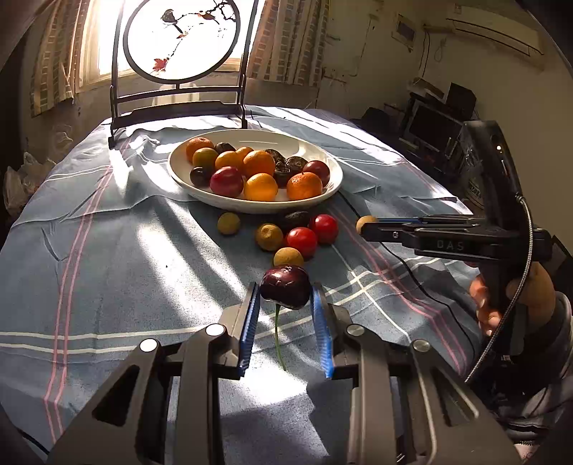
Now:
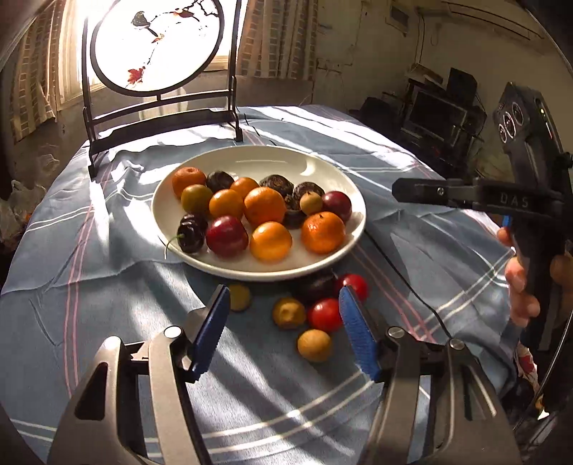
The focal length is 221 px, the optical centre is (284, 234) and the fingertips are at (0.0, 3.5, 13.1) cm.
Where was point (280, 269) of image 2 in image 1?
[264, 201]
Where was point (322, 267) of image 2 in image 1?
[299, 203]
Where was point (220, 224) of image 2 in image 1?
[222, 171]
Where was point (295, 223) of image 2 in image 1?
[283, 182]
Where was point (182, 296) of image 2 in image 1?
[184, 220]
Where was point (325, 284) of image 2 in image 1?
[300, 214]
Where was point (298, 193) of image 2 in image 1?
[288, 163]
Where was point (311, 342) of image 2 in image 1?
[284, 252]
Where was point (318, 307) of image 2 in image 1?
[293, 232]
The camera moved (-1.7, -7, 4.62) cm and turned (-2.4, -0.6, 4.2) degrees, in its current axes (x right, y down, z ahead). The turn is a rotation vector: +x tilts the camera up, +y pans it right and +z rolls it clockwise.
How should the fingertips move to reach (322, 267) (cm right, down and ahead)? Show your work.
In image 1: (299, 203)
Lens distortion: small
Without the rotation = (299, 203) rotated by (2.4, 0.6, -4.2) degrees = (299, 192)
Shift in y = 192 − 267 = -75 px
Pixels from centre = 192 − 234 = -42 px
Depth = (focal length × move down − pixels from centre × move ahead) / shift = (221 × (-7) − (-42) × 4.62) / (-75) = (-1547 − (-194.04)) / (-75) = -1352.96 / (-75) = 18.0 cm
Right of the camera = (x − centre x) × depth / focal length = (322 − 284) × 18.0 / 221 = 3.1 cm
Down from the camera = (y − centre y) × depth / focal length = (267 − 234) × 18.0 / 221 = 2.7 cm
From the fingertips = (right, down, depth) − fingertips = (3.1, 2.7, 18.0) − (0.0, 3.5, 13.1) = (3.1, -0.8, 4.9) cm
Between the fingers? no
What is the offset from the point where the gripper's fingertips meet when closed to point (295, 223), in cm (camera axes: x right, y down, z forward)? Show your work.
In image 1: (283, 182)
Lens distortion: small
Without the rotation = (283, 182) rotated by (2.4, 0.6, -4.2) degrees = (281, 172)
Shift in y = 172 − 223 = -51 px
Pixels from centre = 172 − 234 = -62 px
Depth = (focal length × move down − pixels from centre × move ahead) / shift = (221 × (-7) − (-62) × 4.62) / (-51) = (-1547 − (-286.44)) / (-51) = -1260.56 / (-51) = 24.7 cm
Right of the camera = (x − centre x) × depth / focal length = (295 − 284) × 24.7 / 221 = 1.2 cm
Down from the camera = (y − centre y) × depth / focal length = (223 − 234) × 24.7 / 221 = -1.2 cm
From the fingertips = (right, down, depth) − fingertips = (1.2, -1.2, 24.7) − (0.0, 3.5, 13.1) = (1.2, -4.7, 11.6) cm
Between the fingers? no
